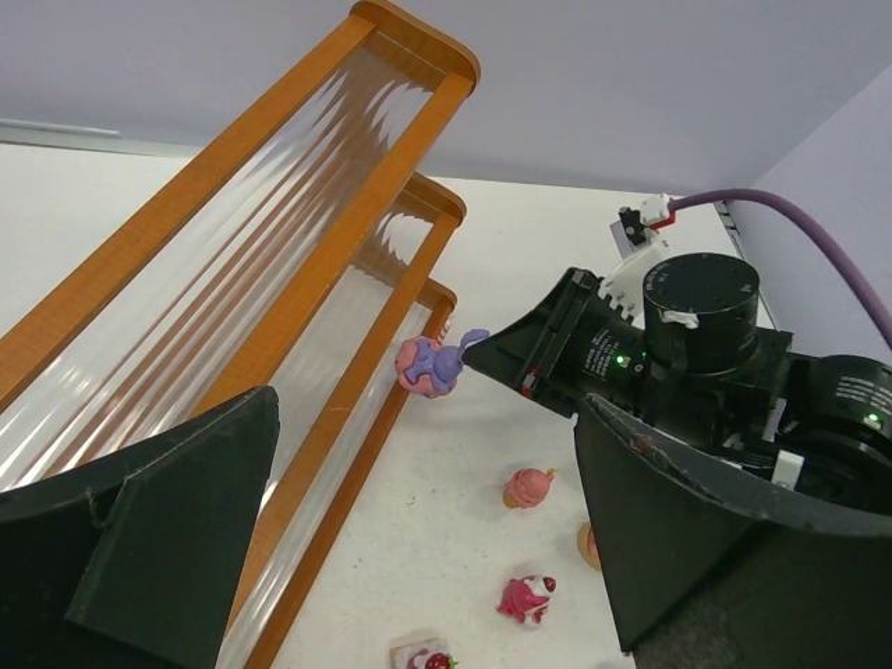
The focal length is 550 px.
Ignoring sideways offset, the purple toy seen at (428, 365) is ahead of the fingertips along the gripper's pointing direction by 0.22 metres.
